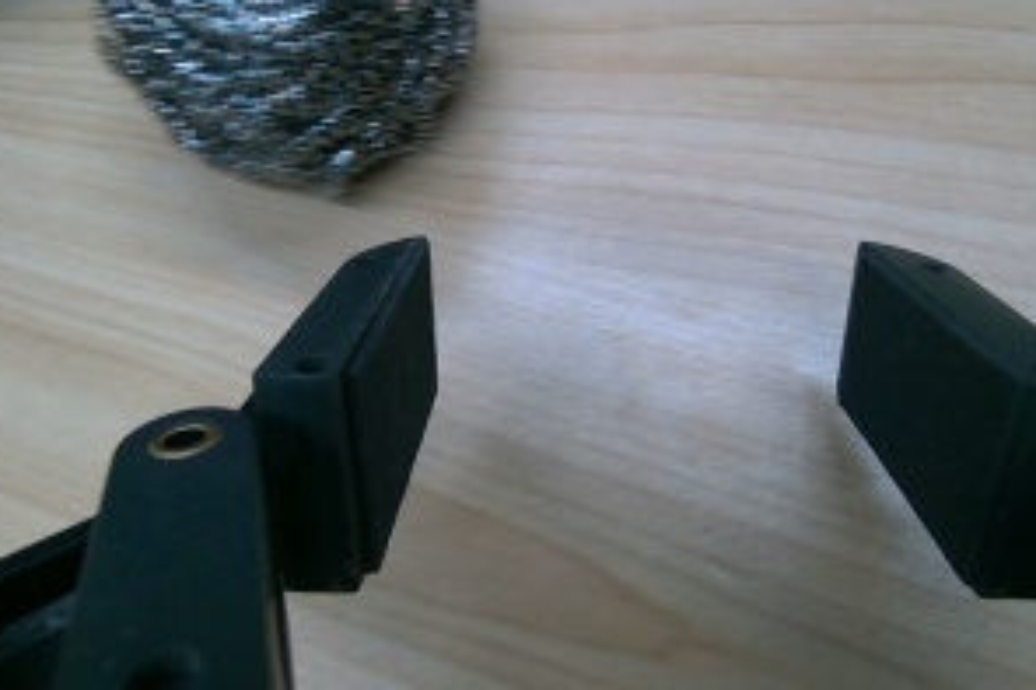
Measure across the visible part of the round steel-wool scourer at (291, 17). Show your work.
True size ~ 5.7 cm
Opposite edges: (110, 17), (474, 17)
Size in the image = 474 - 110 = 364 px
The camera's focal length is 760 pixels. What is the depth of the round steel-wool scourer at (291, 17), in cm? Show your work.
Distance = focal length * true size / size in the image = 760 * 5.7 / 364 = 11.9 cm
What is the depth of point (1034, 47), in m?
0.141
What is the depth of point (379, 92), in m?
0.125
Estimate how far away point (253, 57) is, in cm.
11.0
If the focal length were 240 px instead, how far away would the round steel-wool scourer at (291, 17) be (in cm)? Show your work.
Distance = focal length * true size / size in the image = 240 * 5.7 / 364 = 3.8 cm
